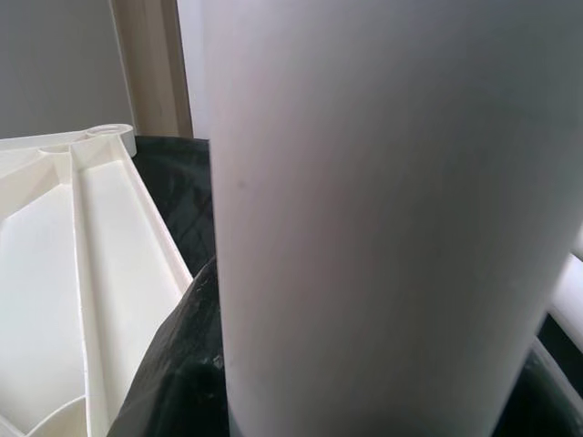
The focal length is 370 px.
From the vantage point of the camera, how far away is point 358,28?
3.9 cm

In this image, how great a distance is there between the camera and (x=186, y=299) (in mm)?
70

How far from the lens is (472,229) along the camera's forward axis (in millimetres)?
46

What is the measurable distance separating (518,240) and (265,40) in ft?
0.135

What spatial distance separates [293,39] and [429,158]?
2.1 centimetres

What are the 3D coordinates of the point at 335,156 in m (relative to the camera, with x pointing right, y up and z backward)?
(0.005, 0.007, -0.045)

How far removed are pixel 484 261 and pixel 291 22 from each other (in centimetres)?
3.8

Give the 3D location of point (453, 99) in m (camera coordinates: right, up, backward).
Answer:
(0.018, 0.013, -0.041)

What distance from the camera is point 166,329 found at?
0.067m

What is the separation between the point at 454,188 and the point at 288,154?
2.1 cm

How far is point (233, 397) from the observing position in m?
0.060

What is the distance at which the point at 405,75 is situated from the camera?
1.59 inches

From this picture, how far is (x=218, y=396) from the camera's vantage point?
60 millimetres

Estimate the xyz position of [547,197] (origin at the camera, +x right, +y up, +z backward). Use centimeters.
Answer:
(3.2, 0.2, -4.6)

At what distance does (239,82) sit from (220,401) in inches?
1.97

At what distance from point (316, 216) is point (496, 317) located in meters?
0.030

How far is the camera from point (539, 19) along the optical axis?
0.038m

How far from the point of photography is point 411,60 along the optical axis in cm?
4.0
